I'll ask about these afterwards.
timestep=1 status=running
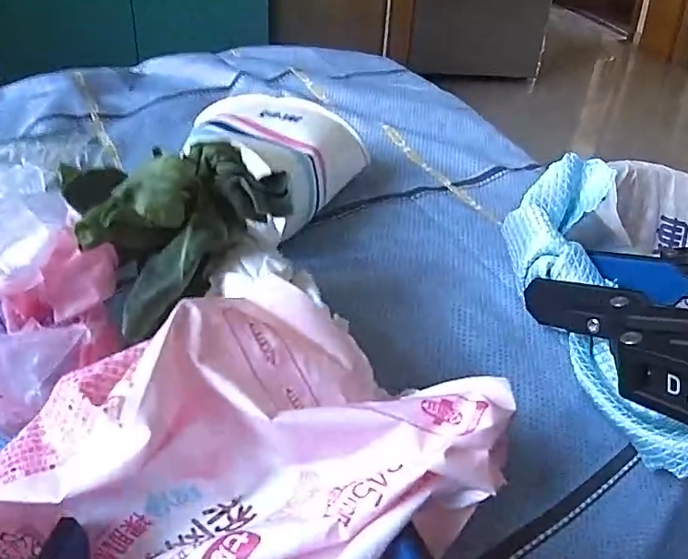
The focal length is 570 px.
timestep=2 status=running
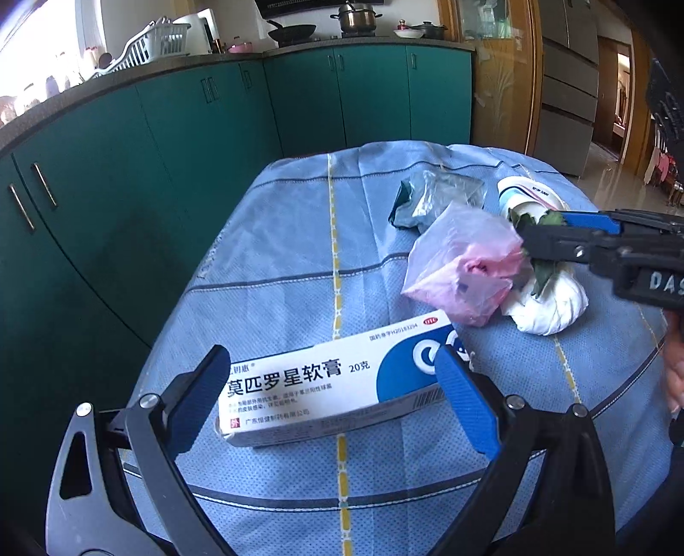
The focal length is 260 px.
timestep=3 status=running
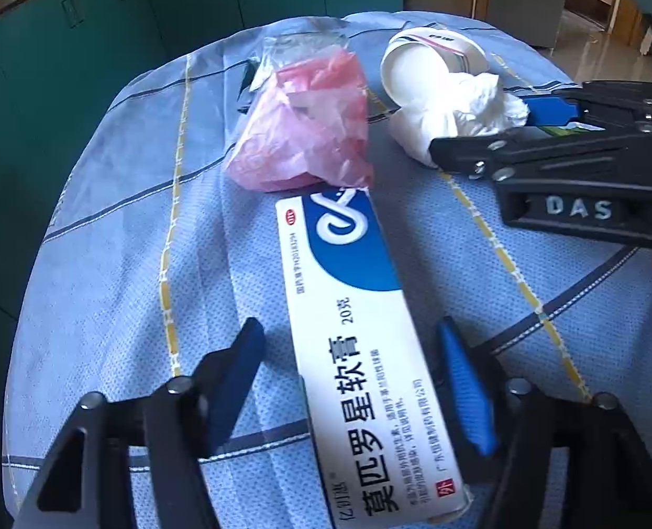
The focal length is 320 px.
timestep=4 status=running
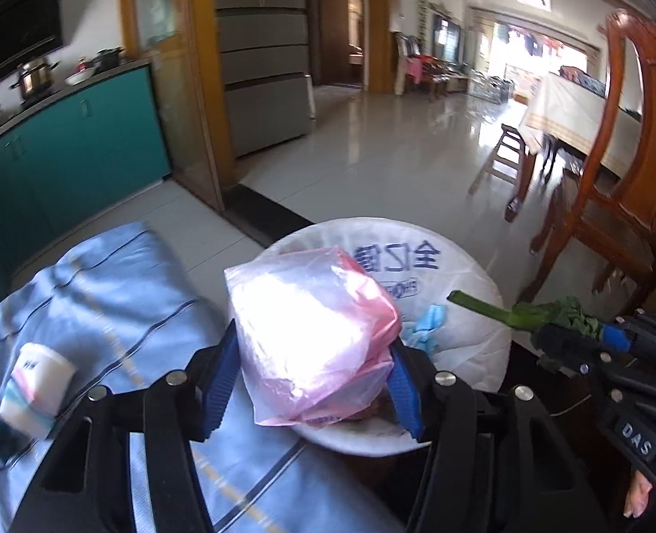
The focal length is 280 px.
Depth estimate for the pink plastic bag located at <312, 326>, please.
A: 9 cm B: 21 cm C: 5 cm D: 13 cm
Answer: A: 9 cm
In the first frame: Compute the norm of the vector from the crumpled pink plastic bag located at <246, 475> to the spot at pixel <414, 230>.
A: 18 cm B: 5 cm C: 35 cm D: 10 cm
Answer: A: 18 cm
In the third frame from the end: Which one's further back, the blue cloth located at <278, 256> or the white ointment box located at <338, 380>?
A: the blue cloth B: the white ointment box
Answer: A: the blue cloth
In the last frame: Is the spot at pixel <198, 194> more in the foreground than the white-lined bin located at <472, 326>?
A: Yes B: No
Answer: B: No
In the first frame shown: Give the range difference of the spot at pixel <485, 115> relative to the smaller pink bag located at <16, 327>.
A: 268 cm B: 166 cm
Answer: B: 166 cm
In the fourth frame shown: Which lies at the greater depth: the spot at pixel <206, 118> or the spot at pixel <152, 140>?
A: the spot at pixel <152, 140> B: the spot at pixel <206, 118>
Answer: A: the spot at pixel <152, 140>
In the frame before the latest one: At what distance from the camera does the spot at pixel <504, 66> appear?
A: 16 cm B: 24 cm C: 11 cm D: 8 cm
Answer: B: 24 cm
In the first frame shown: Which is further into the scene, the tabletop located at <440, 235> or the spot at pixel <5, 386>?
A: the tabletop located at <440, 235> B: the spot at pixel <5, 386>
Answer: A: the tabletop located at <440, 235>
